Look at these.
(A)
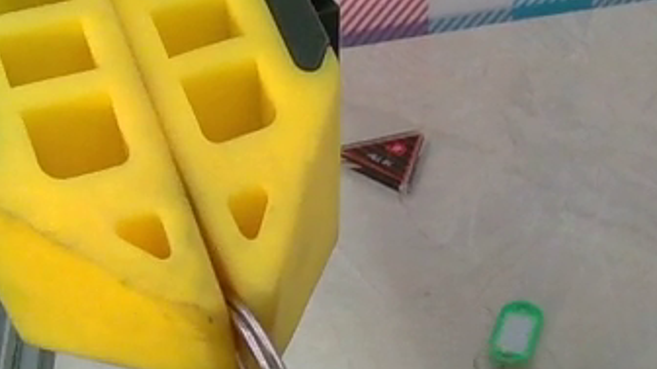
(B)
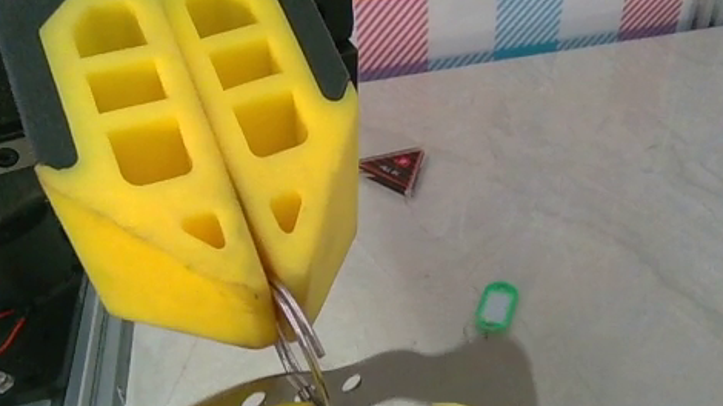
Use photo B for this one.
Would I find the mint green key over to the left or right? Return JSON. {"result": "right"}
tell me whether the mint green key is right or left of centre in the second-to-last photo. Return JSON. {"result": "right"}
